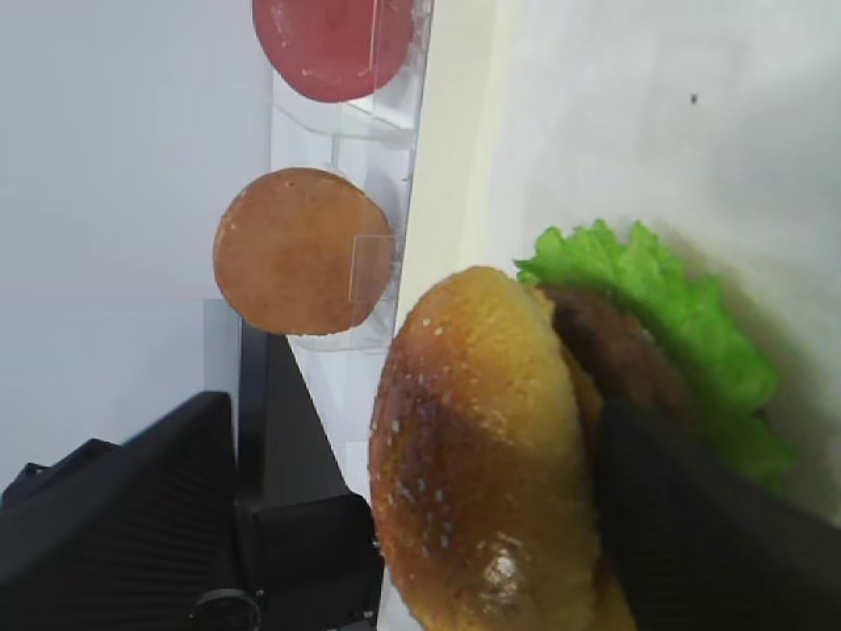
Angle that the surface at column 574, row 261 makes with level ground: 8 degrees
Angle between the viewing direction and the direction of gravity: 68 degrees
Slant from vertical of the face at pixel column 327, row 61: 15 degrees
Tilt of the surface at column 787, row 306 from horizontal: 0 degrees
